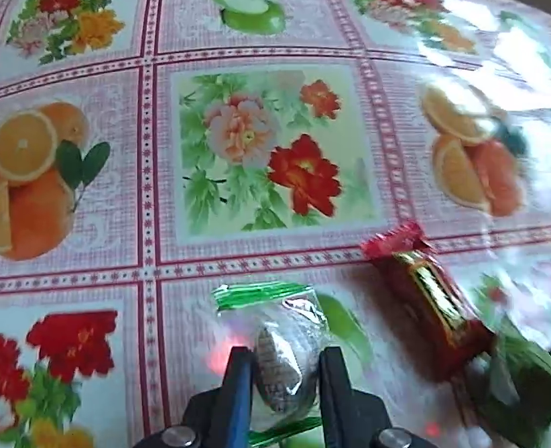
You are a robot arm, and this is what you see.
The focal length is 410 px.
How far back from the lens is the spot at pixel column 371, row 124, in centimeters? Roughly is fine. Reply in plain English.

Measured from the camera, the spot at pixel column 371, row 124 is 21 centimeters away.

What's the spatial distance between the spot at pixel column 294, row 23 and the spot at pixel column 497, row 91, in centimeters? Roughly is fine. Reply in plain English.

The straight-line distance between the spot at pixel column 294, row 23 and the spot at pixel column 497, row 91 is 14 centimeters.

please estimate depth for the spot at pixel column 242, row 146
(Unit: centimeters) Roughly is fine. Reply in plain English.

From the viewpoint of this photo, the spot at pixel column 242, row 146 is 20 centimeters away.

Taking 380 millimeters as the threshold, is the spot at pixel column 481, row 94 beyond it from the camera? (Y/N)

N.

